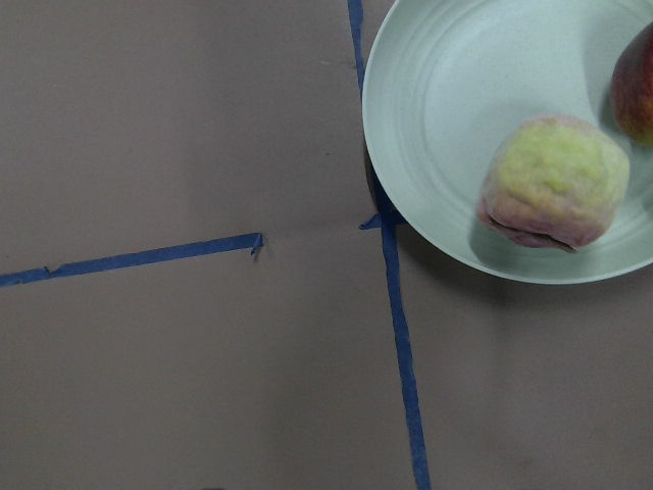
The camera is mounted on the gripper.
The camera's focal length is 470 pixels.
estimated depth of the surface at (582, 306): 30.4 cm
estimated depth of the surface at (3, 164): 38.9 cm
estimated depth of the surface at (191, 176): 35.8 cm
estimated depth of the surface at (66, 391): 37.0 cm
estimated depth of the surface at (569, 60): 30.3 cm
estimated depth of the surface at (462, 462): 31.3 cm
